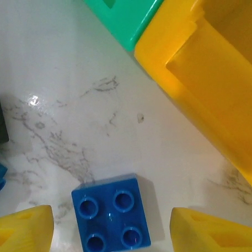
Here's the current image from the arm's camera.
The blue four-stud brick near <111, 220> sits 0.5 cm from the gripper's fingertips.
